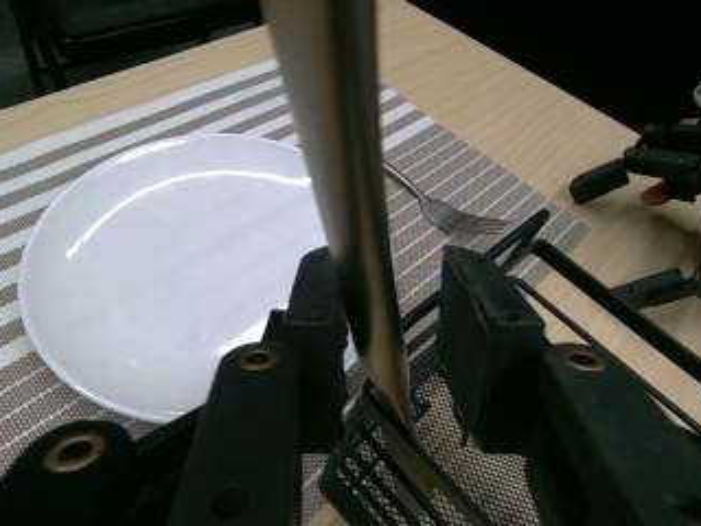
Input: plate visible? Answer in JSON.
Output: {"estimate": true}
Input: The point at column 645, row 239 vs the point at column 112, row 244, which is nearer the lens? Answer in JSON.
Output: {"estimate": "point at column 112, row 244"}
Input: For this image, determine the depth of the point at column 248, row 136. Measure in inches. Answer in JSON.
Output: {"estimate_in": 12.9}
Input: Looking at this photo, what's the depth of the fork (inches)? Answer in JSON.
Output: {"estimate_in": 13.2}
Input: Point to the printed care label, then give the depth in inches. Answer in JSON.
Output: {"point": null, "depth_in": null}
